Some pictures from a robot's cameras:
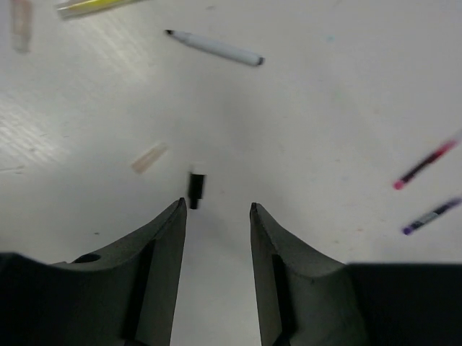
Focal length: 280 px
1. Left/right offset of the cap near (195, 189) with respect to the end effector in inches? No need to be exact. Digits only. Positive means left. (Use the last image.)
+1
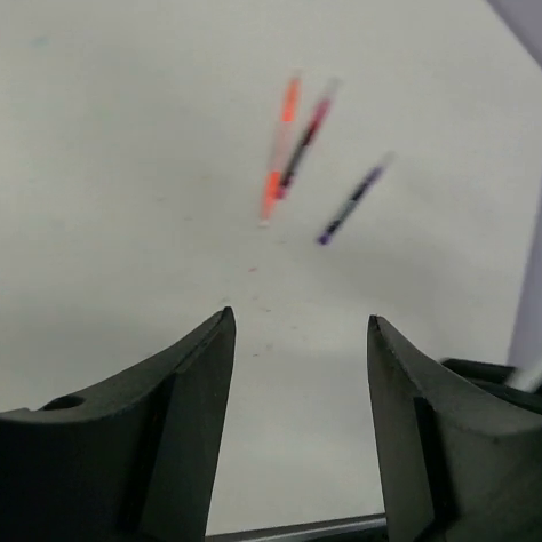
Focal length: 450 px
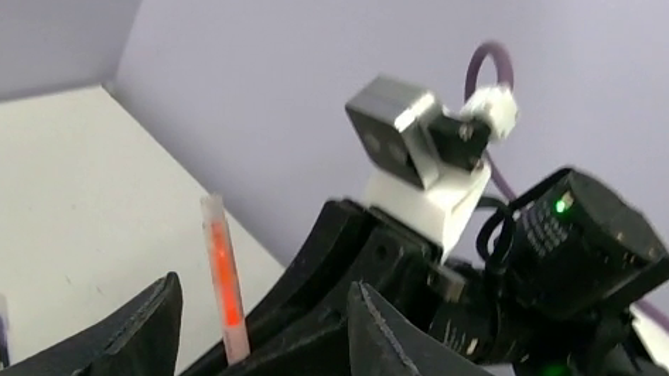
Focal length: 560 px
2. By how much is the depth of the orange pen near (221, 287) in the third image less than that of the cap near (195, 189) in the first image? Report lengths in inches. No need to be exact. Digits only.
2
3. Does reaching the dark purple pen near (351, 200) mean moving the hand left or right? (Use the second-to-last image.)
right
